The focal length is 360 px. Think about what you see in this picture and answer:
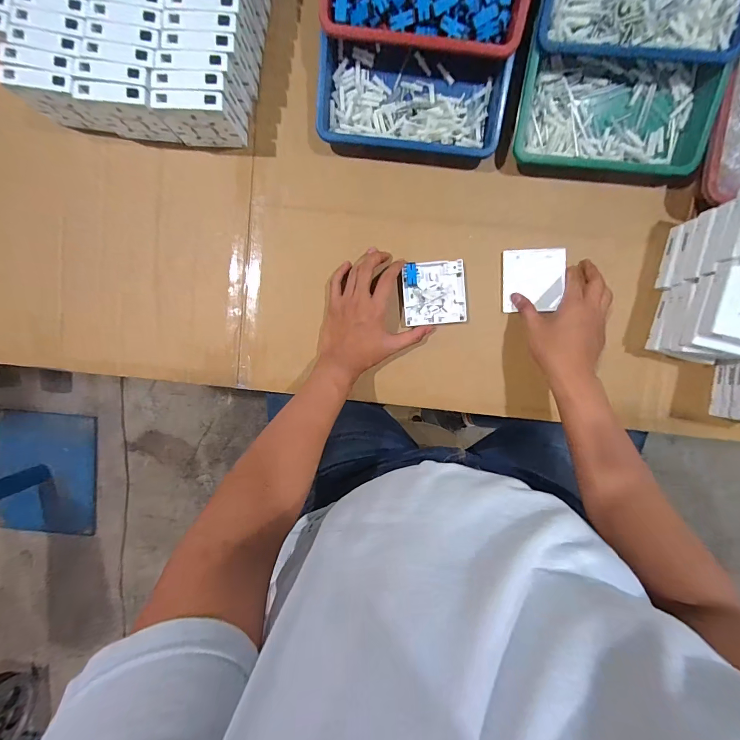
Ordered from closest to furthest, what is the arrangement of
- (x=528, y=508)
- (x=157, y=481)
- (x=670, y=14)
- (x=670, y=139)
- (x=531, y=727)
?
1. (x=531, y=727)
2. (x=528, y=508)
3. (x=670, y=14)
4. (x=670, y=139)
5. (x=157, y=481)

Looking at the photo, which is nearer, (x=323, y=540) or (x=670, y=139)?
(x=323, y=540)

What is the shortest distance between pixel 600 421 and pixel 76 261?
0.741 metres

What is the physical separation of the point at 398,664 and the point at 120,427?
4.846 ft

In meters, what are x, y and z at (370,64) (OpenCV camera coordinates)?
(0.001, -0.405, 0.477)

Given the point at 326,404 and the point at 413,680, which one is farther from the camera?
the point at 326,404

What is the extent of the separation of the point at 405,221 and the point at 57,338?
55.0cm

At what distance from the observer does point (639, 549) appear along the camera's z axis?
365 mm

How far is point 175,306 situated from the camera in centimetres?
52.6

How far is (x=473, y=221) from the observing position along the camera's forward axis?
19.90 inches

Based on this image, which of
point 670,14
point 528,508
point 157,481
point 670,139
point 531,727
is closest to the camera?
point 531,727

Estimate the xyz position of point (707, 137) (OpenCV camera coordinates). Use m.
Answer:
(0.420, -0.289, 0.447)

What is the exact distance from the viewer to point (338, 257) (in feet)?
1.766

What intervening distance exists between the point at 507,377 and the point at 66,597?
1.853 metres

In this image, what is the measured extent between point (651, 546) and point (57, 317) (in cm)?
81.2

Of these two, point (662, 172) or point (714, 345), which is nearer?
point (714, 345)

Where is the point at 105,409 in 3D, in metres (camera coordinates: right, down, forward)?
(-0.979, 0.145, 1.329)

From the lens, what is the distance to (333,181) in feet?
1.691

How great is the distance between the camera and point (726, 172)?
0.454 m

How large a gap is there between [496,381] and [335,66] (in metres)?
0.477

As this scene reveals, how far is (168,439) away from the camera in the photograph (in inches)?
52.17

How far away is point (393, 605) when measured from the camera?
217 millimetres

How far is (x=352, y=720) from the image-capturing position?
0.161 metres
